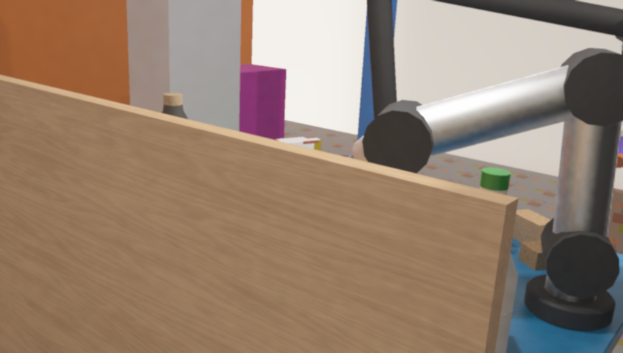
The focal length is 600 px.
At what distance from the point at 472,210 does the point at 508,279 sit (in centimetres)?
29.9

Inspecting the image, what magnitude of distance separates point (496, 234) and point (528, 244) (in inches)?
33.39

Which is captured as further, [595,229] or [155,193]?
[595,229]

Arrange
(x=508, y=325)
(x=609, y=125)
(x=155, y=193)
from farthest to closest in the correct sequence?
(x=609, y=125) → (x=508, y=325) → (x=155, y=193)

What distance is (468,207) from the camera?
0.383 m

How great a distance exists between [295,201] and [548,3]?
99.9 centimetres

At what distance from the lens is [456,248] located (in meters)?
0.394

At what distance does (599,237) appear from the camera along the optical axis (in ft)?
2.936

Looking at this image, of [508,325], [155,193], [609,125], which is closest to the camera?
[155,193]

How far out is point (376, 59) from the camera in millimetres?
1345

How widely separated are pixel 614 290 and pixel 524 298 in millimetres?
190

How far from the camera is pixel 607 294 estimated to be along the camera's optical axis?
0.975 m

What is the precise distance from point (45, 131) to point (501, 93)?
0.615m

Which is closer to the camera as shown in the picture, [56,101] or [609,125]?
[56,101]

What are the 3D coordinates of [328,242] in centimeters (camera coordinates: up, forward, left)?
(-5.0, 46.2, -1.3)

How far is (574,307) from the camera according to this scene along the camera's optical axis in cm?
92.5

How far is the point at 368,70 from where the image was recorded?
2.637 metres

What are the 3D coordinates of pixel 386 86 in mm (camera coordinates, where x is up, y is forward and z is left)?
(202, 1356, -169)

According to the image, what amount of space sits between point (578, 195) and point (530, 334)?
222 mm

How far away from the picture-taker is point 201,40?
2.151 metres

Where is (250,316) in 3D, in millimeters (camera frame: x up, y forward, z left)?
(-124, 536, 54)

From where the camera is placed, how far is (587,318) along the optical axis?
36.12 inches
